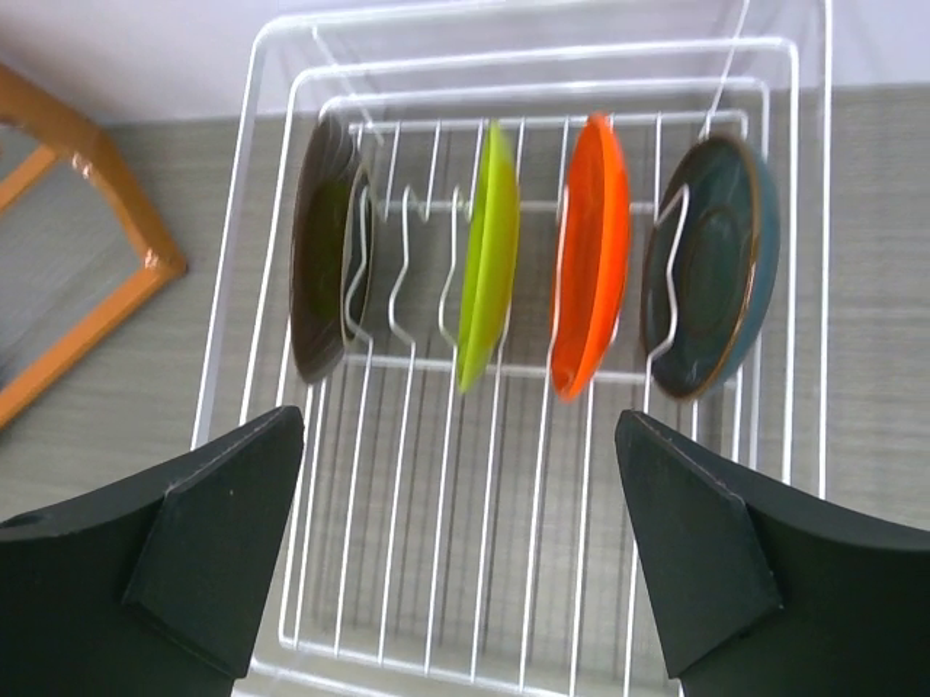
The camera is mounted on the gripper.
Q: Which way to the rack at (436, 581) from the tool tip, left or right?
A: left
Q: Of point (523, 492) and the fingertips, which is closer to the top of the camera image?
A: the fingertips
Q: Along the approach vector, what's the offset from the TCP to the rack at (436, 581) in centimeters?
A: approx. 3.9 centimetres
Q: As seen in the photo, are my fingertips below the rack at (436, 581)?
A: no
